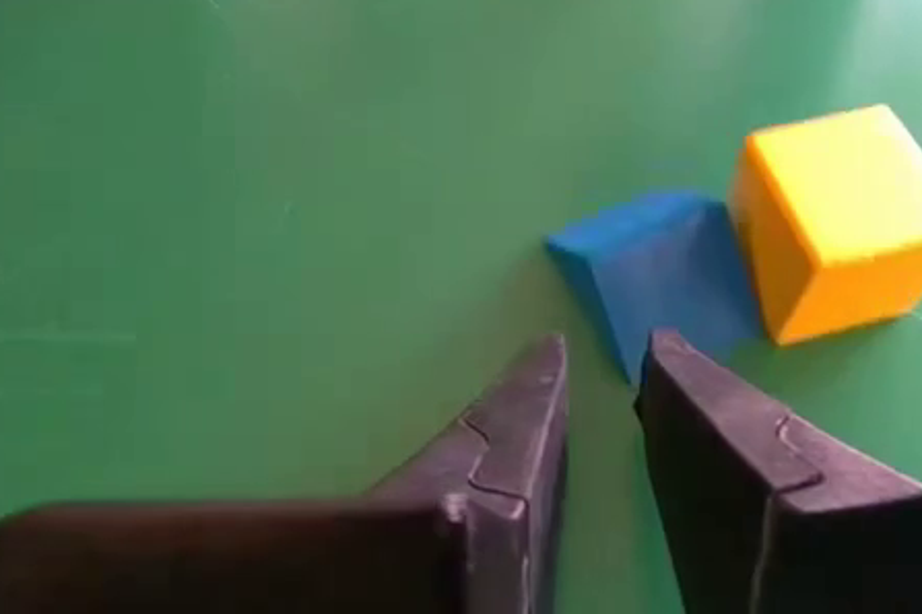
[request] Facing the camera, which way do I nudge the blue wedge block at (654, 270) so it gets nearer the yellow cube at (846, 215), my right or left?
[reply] left
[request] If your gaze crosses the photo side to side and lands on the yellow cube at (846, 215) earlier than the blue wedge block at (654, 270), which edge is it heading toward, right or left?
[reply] left
